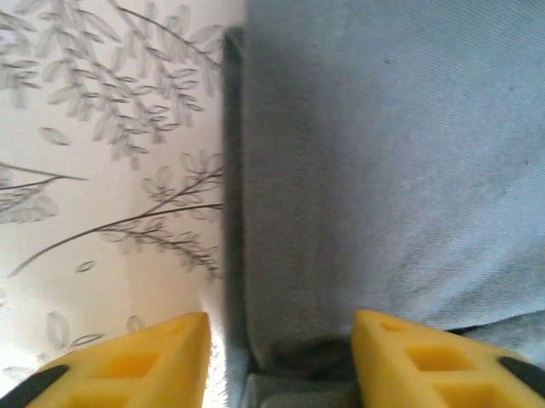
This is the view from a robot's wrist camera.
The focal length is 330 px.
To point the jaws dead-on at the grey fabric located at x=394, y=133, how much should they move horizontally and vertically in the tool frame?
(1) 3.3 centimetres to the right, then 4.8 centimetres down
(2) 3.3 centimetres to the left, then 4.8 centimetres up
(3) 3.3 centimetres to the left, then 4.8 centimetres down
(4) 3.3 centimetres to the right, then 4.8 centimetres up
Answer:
4
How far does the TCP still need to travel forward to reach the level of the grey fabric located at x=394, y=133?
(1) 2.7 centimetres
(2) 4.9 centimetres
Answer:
1
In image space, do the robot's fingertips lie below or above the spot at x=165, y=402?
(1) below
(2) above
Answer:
2
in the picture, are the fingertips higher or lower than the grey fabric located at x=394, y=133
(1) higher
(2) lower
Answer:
2
